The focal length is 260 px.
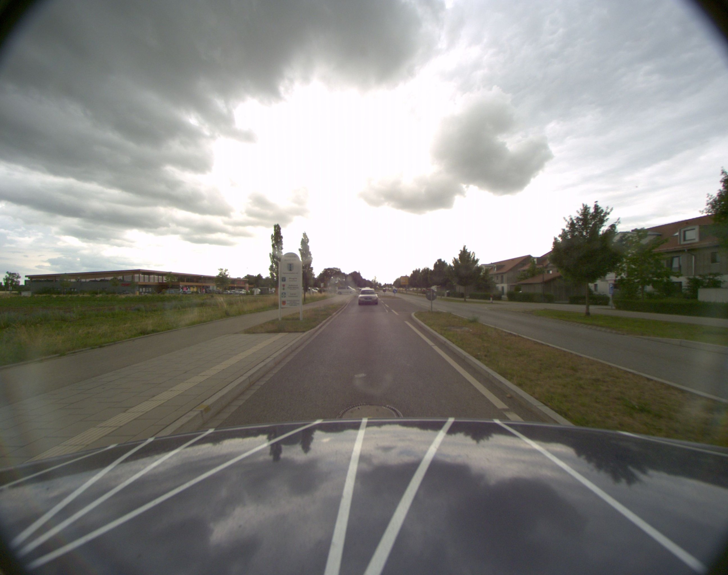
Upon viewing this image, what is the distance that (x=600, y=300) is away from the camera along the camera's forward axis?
25.8m

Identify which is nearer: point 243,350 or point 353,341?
point 243,350

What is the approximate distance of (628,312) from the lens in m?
16.8

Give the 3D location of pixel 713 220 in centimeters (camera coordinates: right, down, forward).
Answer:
(1158, -231, 850)

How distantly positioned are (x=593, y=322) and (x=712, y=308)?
6.81m

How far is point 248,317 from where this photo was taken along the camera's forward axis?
14069 mm

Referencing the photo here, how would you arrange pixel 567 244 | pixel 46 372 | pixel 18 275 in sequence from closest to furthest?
pixel 46 372
pixel 567 244
pixel 18 275

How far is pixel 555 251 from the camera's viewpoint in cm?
1523

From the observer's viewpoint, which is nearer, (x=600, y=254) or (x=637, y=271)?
(x=600, y=254)

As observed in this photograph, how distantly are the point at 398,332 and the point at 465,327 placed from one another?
256 centimetres

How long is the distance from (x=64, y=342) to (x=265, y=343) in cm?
774

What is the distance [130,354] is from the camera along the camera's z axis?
6465mm

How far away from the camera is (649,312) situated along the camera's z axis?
16.0 meters

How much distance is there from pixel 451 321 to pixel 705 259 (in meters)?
34.8

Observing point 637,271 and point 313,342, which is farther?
point 637,271

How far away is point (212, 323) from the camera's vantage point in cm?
1178

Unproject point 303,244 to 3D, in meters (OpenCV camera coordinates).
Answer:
(-14.96, -11.10, 61.76)

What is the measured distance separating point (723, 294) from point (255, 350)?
125 feet

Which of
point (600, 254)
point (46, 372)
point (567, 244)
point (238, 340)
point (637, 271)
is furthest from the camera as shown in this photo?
point (637, 271)

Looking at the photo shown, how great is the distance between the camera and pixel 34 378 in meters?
4.81

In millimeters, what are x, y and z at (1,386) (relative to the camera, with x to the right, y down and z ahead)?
(-6268, 1652, 4402)

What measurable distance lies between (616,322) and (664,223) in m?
35.9

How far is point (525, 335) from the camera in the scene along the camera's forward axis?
849 cm
